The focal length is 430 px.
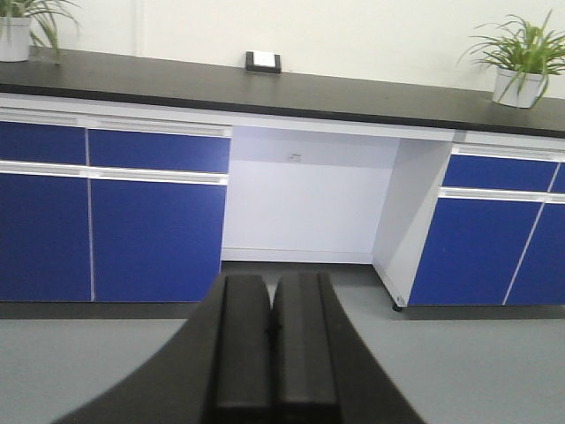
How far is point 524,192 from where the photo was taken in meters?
1.47

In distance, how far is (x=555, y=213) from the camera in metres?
1.52

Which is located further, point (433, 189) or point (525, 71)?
point (525, 71)

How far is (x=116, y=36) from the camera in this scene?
1742 millimetres

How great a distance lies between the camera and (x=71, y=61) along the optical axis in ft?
4.86

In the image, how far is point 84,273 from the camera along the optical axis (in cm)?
134.9

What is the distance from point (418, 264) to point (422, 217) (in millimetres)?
164

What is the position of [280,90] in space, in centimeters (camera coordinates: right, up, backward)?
(3.2, 33.8, -144.1)

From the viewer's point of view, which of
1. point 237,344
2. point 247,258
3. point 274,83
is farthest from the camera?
point 247,258

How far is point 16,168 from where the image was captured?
3.933 feet

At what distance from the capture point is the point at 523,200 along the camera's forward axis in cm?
147.5

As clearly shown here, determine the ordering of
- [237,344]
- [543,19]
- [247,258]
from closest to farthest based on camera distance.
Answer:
[237,344], [247,258], [543,19]

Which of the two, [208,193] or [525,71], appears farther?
[525,71]

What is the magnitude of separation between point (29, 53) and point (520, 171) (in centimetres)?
169.7

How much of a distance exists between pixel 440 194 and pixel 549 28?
3.801ft

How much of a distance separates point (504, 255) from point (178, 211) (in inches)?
45.12

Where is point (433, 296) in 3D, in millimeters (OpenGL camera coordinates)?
(586, -373, -1584)

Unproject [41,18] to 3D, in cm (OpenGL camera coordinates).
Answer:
(-78.1, 59.5, -150.6)

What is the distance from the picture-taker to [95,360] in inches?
50.53

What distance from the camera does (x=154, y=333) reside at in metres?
1.42

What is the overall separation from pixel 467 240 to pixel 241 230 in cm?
83.9

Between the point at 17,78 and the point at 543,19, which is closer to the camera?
the point at 17,78

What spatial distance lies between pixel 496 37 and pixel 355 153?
2.952ft
